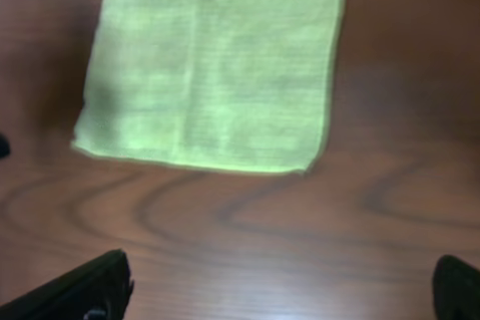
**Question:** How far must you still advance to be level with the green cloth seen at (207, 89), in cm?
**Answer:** approx. 26.0 centimeters

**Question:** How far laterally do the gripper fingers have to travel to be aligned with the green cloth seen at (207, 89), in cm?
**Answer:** left 7.5 centimeters

